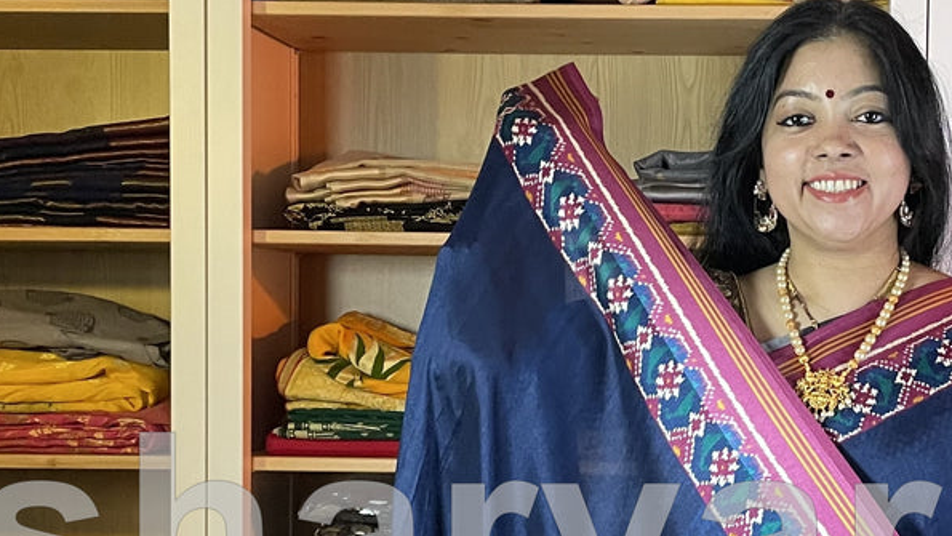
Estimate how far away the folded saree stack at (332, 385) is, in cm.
259.6
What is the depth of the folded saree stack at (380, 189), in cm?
260.9
